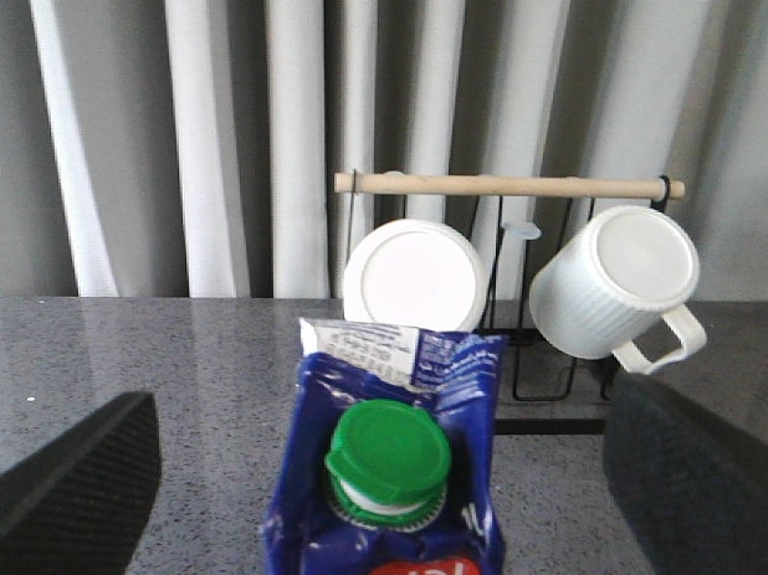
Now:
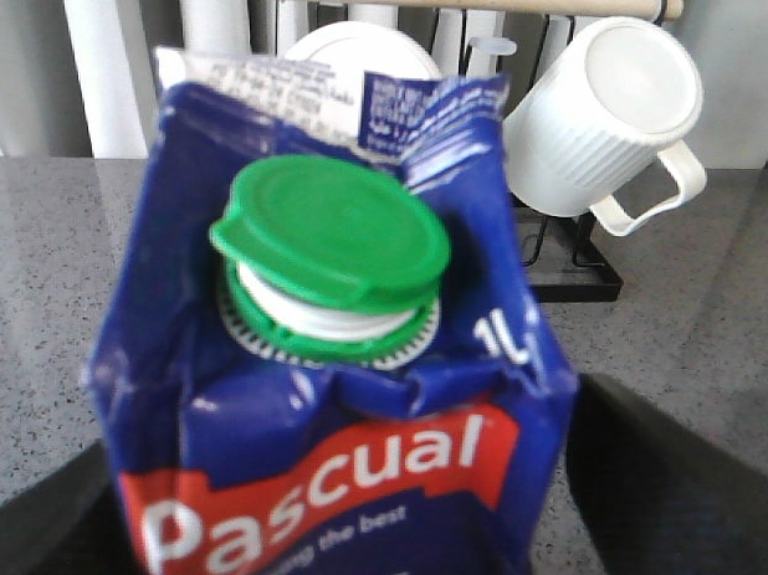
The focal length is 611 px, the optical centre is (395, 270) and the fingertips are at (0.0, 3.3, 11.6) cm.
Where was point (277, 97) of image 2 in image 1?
[365, 352]
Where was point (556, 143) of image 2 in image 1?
[577, 304]
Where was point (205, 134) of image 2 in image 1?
[325, 385]
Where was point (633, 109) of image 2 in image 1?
[639, 281]
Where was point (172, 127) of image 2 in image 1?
[308, 382]
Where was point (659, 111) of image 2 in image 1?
[662, 281]
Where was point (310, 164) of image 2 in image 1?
[379, 408]
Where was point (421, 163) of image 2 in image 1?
[448, 395]
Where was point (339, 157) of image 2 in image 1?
[398, 394]
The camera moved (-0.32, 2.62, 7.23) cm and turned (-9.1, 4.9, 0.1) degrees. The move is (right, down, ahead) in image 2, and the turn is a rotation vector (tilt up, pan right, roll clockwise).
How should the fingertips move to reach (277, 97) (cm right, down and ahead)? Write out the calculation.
Match in image 1: (365, 352)
Lens distortion: small
Corrected for the turn = (365, 352) rotated by (9.1, -4.9, -0.1) degrees = (313, 255)
Disparity in y = 255 - 97 = 158 px
Pixels from centre = 255 - 270 = -15 px
Depth = (focal length * move down - pixels from centre * move ahead) / disparity = (611 * 2.62 - (-15) * 7.23) / 158 = (1600.82 - (-108.45)) / 158 = 1709.27 / 158 = 10.8 cm
Right of the camera = (x - centre x) * depth / focal length = (277 - 395) * 10.8 / 611 = -2.1 cm
Down from the camera = (y - centre y) * depth / focal length = (97 - 270) * 10.8 / 611 = -3.1 cm
From the fingertips = (right, down, depth) - fingertips = (-2.1, -3.1, 10.8) - (0.0, 3.3, 11.6) = (-2.1, -6.4, -0.8) cm
Would the fingertips close on that exact spot? no
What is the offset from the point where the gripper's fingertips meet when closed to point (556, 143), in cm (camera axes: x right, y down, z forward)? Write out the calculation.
Match in image 1: (577, 304)
Lens distortion: small
Corrected for the turn = (577, 304) rotated by (9.1, -4.9, -0.1) degrees = (522, 207)
Disparity in y = 207 - 143 = 64 px
Pixels from centre = 207 - 270 = -63 px
Depth = (focal length * move down - pixels from centre * move ahead) / disparity = (611 * 2.62 - (-63) * 7.23) / 64 = (1600.82 - (-455.49)) / 64 = 2056.31 / 64 = 32.1 cm
Right of the camera = (x - centre x) * depth / focal length = (556 - 395) * 32.1 / 611 = 8.5 cm
Down from the camera = (y - centre y) * depth / focal length = (143 - 270) * 32.1 / 611 = -6.7 cm
From the fingertips = (right, down, depth) - fingertips = (8.5, -6.7, 32.1) - (0.0, 3.3, 11.6) = (8.5, -10.0, 20.5) cm
Would the fingertips close on that exact spot? no
